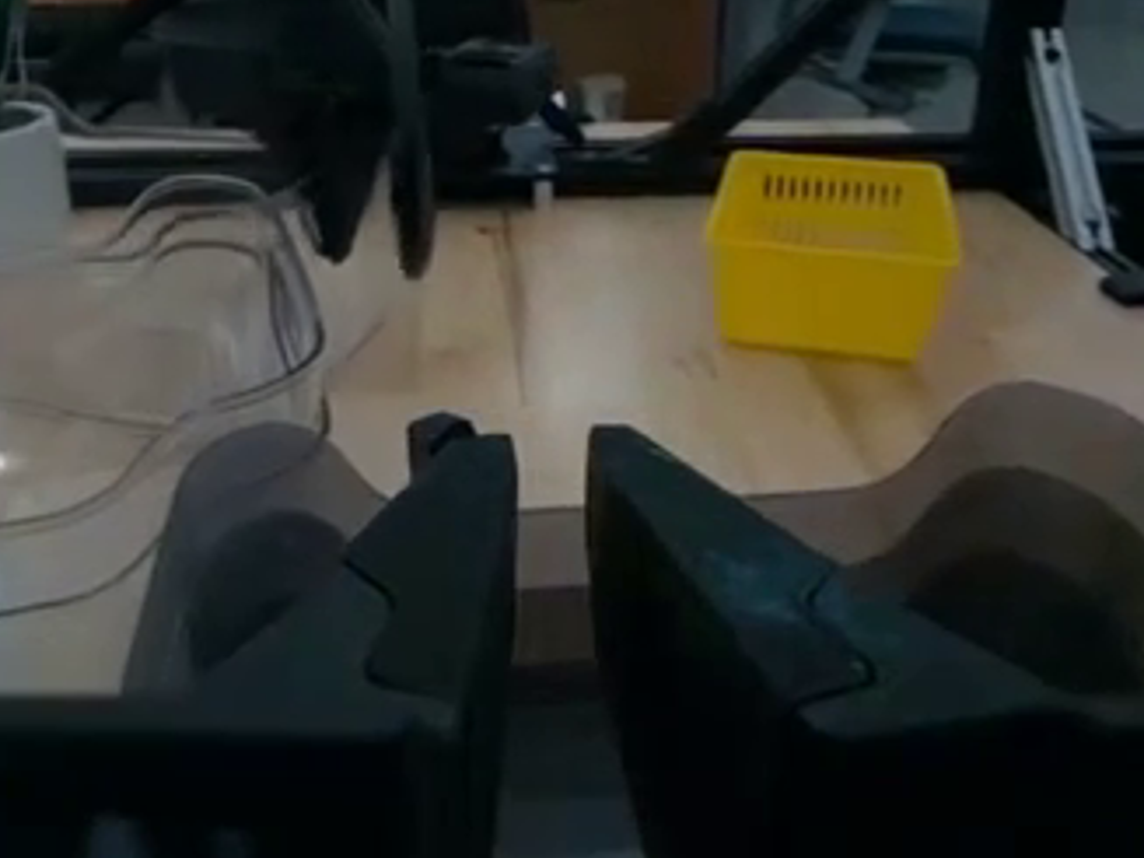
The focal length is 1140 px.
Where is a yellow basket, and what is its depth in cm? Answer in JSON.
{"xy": [830, 299], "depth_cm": 54.0}
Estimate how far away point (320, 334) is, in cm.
56.2
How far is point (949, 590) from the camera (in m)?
0.268
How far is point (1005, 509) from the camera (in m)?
0.259
